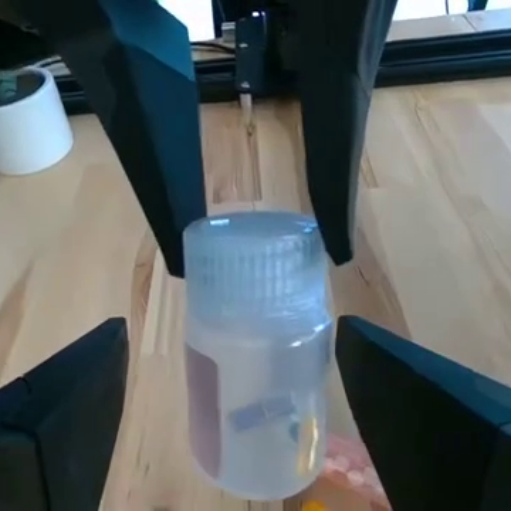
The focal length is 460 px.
Q1. Before approaching the white cap @ 254,256, how far must I move horizontally and vertically to be lined up?
A1. 0.0 cm to the right / 2.5 cm up.

